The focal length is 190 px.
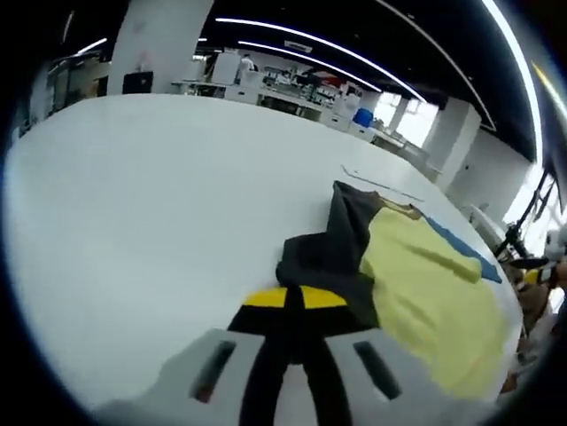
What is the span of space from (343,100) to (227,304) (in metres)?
2.576

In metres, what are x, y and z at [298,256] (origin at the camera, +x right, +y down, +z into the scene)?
(0.005, 0.041, 0.161)

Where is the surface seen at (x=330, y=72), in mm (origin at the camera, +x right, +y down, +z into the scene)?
(1340, -4845, 5249)

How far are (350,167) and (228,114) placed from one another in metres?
0.418

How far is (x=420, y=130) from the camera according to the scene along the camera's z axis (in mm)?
4234

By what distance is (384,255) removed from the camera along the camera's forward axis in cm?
20.6

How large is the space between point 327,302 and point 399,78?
6183 millimetres

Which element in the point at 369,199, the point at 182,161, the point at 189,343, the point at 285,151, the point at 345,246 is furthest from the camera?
the point at 285,151

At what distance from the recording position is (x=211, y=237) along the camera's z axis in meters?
0.161

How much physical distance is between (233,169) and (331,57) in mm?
6722

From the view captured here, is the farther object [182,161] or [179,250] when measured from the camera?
[182,161]

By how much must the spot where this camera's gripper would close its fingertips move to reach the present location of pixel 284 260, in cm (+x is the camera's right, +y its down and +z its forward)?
(-0.4, -0.8, 3.0)

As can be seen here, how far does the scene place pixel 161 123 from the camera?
34.5 centimetres

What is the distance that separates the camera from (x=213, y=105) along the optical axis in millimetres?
617

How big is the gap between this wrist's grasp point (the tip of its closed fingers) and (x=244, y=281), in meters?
0.039

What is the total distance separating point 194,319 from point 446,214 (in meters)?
0.732

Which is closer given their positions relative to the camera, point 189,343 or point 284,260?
point 189,343

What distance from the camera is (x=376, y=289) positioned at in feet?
0.501

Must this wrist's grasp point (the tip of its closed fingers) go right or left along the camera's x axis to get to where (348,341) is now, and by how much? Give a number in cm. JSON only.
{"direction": "right", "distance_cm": 2.5}

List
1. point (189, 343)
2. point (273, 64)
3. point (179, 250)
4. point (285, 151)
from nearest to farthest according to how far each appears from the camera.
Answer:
point (189, 343) < point (179, 250) < point (285, 151) < point (273, 64)

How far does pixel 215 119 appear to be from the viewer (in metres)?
0.459

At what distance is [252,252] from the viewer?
0.164 metres

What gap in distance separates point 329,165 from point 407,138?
5891mm

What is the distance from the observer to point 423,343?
0.379ft

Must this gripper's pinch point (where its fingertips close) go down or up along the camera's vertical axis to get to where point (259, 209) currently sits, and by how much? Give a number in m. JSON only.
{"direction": "up", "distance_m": 0.050}

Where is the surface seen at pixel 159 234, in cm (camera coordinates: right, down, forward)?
(-12.2, 2.3, 14.0)

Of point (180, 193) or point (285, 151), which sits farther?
point (285, 151)
